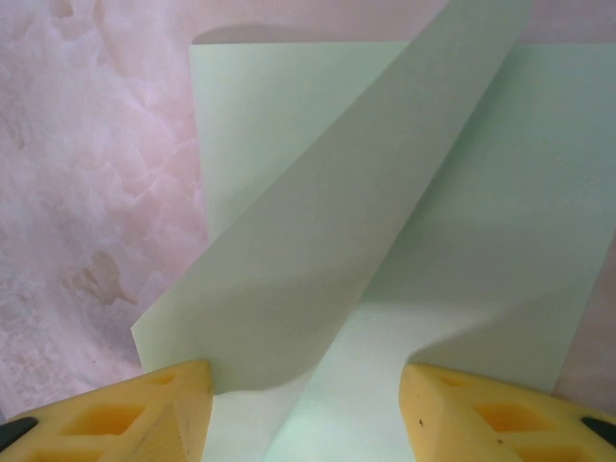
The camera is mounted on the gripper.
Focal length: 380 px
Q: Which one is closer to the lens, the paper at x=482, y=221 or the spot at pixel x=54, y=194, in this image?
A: paper at x=482, y=221
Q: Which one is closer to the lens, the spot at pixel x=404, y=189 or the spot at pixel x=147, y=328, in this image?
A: spot at pixel x=404, y=189
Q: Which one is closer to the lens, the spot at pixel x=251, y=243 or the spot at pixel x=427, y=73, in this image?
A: spot at pixel x=427, y=73
